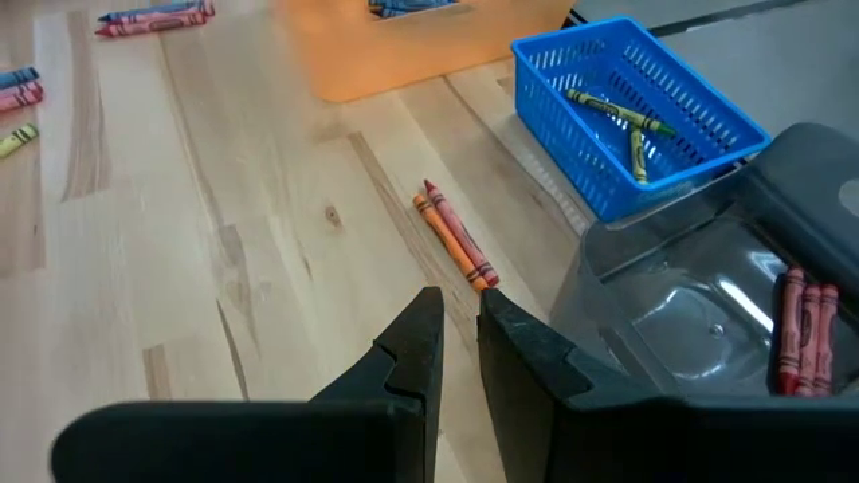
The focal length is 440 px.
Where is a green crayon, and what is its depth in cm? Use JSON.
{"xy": [646, 122], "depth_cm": 33.5}
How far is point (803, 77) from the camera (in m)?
1.805
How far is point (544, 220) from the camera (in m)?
0.303
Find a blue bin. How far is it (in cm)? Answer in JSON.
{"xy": [604, 59], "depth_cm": 36.2}
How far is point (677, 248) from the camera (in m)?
0.294
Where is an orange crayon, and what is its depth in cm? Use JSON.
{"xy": [424, 207], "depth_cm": 29.6}
